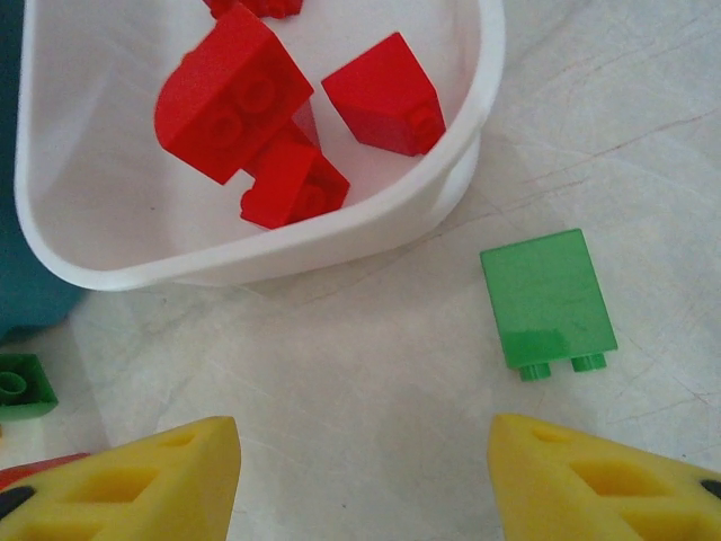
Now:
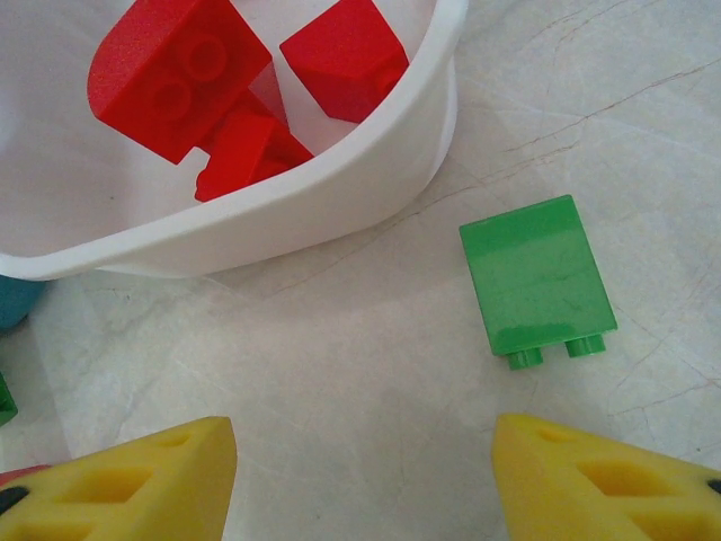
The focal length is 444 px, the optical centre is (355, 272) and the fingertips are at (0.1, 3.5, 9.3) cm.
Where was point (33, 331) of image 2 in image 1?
[72, 330]
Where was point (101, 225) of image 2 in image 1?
[143, 233]
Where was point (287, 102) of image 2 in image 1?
[321, 126]
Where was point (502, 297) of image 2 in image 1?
[517, 317]
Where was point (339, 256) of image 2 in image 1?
[367, 271]
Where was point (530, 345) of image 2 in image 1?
[539, 360]
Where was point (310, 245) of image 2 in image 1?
[341, 262]
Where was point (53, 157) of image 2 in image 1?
[104, 171]
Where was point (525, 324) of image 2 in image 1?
[536, 341]
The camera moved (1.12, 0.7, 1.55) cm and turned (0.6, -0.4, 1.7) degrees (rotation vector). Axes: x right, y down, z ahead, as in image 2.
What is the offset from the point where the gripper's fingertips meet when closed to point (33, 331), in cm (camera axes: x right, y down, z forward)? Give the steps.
In image 1: (72, 330)
Lens distortion: small
Corrected for the turn = (72, 330) rotated by (-0.6, 0.4, -1.7) degrees = (78, 343)
Disparity in x = 78 - 33 = 45 px
Pixels from centre = 78 - 355 = -277 px
Depth = (focal length * move right - pixels from centre * move ahead) / disparity = (444 * 1.12 - (-277) * 1.55) / 45 = (497.28 - (-429.35)) / 45 = 926.63 / 45 = 20.6 cm
Right of the camera: about -15.1 cm
Down from the camera: about 2.8 cm
From the fingertips = (right, down, depth) - fingertips = (-15.1, 2.8, 20.6) - (0.1, 3.5, 9.3) = (-15.2, -0.7, 11.3) cm
Between the fingers? no
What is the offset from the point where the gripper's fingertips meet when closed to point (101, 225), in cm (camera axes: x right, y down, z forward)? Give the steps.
In image 1: (143, 233)
Lens distortion: small
Corrected for the turn = (143, 233) rotated by (-0.6, 0.4, -1.7) degrees = (146, 244)
Disparity in x = 146 - 101 = 45 px
Pixels from centre = 146 - 355 = -209 px
Depth = (focal length * move right - pixels from centre * move ahead) / disparity = (444 * 1.12 - (-209) * 1.55) / 45 = (497.28 - (-323.95)) / 45 = 821.23 / 45 = 18.2 cm
Right of the camera = (x - centre x) * depth / focal length = (101 - 355) * 18.2 / 444 = -10.4 cm
Down from the camera = (y - centre y) * depth / focal length = (225 - 272) * 18.2 / 444 = -1.9 cm
From the fingertips = (right, down, depth) - fingertips = (-10.4, -1.9, 18.2) - (0.1, 3.5, 9.3) = (-10.5, -5.4, 8.9) cm
Between the fingers? no
